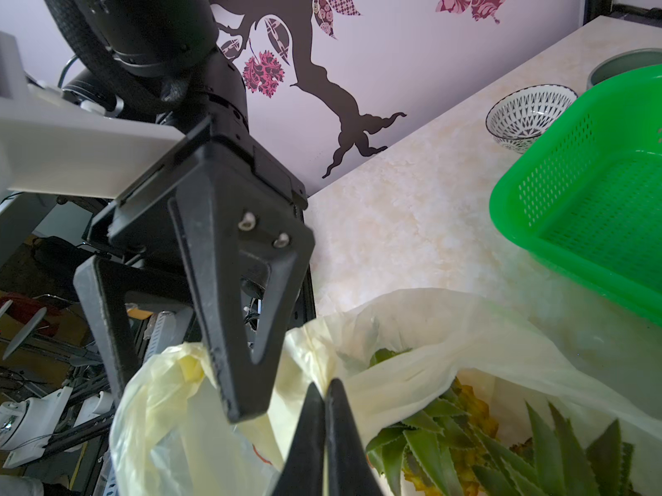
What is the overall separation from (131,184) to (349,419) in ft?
0.425

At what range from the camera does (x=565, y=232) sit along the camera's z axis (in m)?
0.371

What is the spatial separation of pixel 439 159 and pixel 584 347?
0.370m

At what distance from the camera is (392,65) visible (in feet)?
1.952

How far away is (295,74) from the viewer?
0.584m

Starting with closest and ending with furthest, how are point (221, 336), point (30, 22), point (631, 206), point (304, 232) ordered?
point (221, 336), point (304, 232), point (631, 206), point (30, 22)

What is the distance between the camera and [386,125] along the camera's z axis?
2.256 ft

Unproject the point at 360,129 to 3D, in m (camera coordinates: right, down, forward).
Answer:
(0.071, -0.278, 0.688)

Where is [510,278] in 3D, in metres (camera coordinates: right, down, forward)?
(0.240, 0.037, 0.381)

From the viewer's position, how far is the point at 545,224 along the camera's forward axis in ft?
1.265

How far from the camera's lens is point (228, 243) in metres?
0.095

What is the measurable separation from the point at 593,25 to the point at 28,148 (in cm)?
83.5

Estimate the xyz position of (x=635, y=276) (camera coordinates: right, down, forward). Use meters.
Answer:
(0.332, 0.028, 0.314)

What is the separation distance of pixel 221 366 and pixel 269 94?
63.4 cm

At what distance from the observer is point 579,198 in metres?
0.383

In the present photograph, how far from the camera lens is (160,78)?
0.146 meters

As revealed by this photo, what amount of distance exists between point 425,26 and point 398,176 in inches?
10.95

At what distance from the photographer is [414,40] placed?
566 mm

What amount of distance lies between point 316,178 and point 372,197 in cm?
22.4

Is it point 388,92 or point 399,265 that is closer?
point 399,265

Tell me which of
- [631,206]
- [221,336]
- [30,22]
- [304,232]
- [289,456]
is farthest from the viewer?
[30,22]

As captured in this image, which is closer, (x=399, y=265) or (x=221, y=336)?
(x=221, y=336)

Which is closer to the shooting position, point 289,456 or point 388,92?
point 289,456
